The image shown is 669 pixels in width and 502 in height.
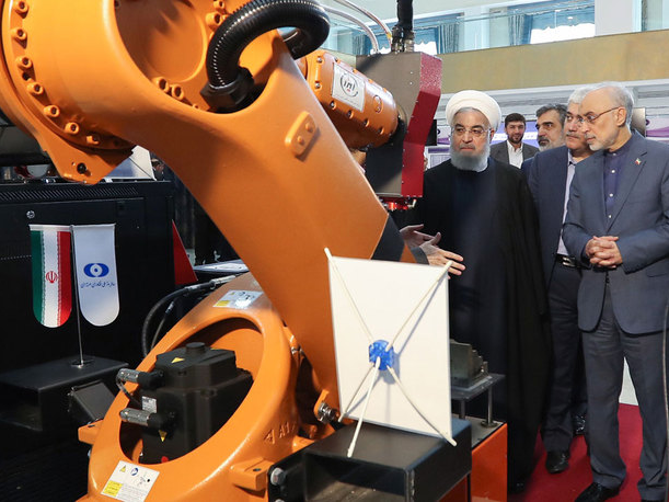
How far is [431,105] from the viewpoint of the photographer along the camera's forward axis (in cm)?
169

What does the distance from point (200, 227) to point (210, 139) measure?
717 centimetres

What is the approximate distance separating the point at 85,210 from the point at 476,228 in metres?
1.62

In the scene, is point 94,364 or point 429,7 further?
point 429,7

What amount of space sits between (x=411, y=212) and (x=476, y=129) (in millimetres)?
446

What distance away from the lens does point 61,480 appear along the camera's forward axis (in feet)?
6.70

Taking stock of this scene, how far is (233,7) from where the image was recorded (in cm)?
115

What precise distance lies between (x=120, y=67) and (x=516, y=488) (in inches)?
103

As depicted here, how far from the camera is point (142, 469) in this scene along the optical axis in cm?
146

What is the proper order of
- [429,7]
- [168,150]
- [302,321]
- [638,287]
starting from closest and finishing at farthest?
[168,150] < [302,321] < [638,287] < [429,7]

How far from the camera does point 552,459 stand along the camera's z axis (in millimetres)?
3230

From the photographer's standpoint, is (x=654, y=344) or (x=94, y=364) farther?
(x=654, y=344)

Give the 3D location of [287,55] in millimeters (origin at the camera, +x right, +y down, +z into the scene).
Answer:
(-83, -344, 1237)

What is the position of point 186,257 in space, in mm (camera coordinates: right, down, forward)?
(-538, 22, 2559)

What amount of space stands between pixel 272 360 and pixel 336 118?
539mm

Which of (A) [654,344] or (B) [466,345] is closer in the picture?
(B) [466,345]

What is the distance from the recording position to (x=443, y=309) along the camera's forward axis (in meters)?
1.21

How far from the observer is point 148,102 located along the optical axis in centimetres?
103

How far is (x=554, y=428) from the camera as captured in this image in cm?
325

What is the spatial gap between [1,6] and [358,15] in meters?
12.6

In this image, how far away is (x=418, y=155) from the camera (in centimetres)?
174

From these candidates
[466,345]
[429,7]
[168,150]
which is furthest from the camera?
[429,7]

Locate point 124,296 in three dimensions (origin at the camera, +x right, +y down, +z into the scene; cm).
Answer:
(-67, 15, 225)
